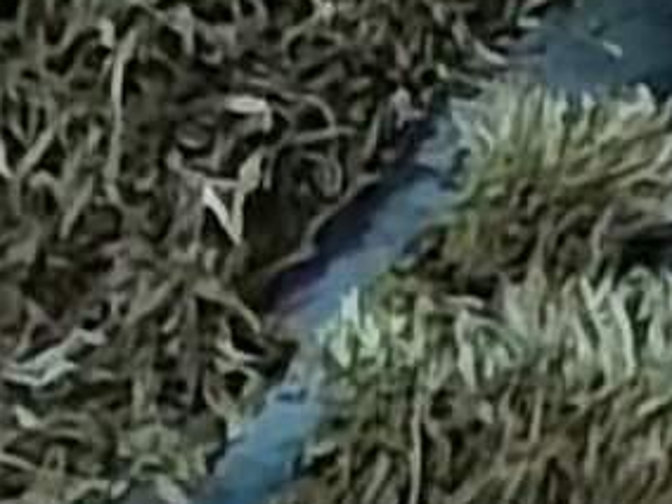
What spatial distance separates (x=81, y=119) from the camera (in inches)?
26.41

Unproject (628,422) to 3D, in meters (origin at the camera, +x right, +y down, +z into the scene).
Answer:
(0.089, 0.052, 0.558)

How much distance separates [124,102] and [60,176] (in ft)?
0.119

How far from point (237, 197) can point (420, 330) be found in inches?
3.55

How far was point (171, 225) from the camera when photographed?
26.22 inches

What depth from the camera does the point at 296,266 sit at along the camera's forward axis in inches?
27.08

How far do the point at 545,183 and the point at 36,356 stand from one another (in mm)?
190

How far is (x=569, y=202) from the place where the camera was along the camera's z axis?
0.665m

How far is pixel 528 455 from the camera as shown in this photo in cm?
55.7

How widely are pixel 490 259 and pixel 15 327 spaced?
169mm

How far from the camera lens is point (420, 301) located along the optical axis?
24.92 inches

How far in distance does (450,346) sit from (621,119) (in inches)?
5.12

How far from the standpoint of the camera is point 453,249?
0.658m

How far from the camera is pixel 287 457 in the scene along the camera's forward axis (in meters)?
0.598

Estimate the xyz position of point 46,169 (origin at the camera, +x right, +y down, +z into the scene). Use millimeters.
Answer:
(-102, -30, 661)

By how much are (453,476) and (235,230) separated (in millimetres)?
143

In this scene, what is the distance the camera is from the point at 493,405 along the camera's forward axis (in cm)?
57.4

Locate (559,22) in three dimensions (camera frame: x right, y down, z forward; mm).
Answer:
(100, -103, 816)
